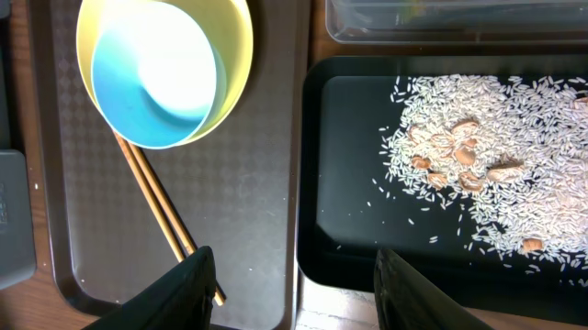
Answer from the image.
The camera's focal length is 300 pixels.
the surface at 460,173 observed depth (centimetres): 24.6
nearer the camera, the surface at 558,15 or the surface at 488,273: surface at 558,15
depth reading for the surface at 521,194 (centimetres): 23.9
depth of the surface at 36,158 (centimetres): 35.5
estimated depth of the surface at 189,104 (centimetres): 29.4
